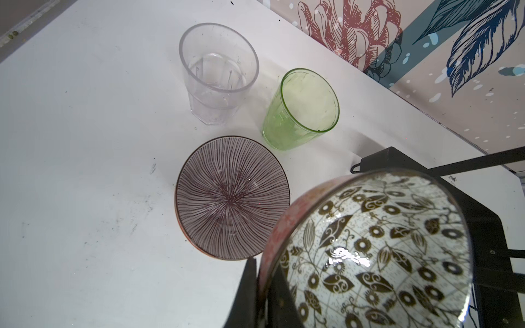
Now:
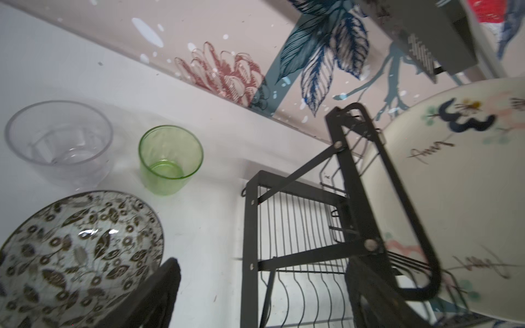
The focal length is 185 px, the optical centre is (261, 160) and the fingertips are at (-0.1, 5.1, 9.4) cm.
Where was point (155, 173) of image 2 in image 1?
[295, 121]
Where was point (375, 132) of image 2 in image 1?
out of view
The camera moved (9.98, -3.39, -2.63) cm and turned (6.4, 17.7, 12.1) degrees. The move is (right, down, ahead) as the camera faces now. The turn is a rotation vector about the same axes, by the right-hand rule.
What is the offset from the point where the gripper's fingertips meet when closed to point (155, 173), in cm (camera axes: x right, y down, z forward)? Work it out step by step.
Same point in image 1: (295, 121)
Lens distortion: small
Corrected for the turn = (295, 121) rotated by (-6.4, -17.7, -12.1) degrees = (231, 142)
Disparity in x = 231 − 155 = 76 px
Pixels from centre = 231 − 261 = -30 px
Depth = (focal length × move right − pixels from centre × move ahead) / disparity = (185 × 9.98 − (-30) × (-2.63)) / 76 = (1846.3 − 78.9) / 76 = 1767.4 / 76 = 23.3 cm
Right of the camera = (x − centre x) × depth / focal length = (155 − 261) × 23.3 / 185 = -13.4 cm
Down from the camera = (y − centre y) × depth / focal length = (173 − 160) × 23.3 / 185 = 1.6 cm
From the fingertips = (right, down, depth) − fingertips = (-13.4, 1.6, 23.3) − (-0.1, 5.1, 9.4) = (-13.3, -3.5, 13.9) cm
Between the fingers? no
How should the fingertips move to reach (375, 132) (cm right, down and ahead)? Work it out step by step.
Same point in image 1: out of view, so can't triangulate
Estimated depth ≈ 17.0 cm
Right of the camera ≈ 10.5 cm
Down from the camera ≈ -2.4 cm
From the fingertips = (right, down, depth) − fingertips = (10.5, -2.4, 17.0) − (-0.1, 5.1, 9.4) = (10.6, -7.5, 7.6) cm
Between the fingers? no
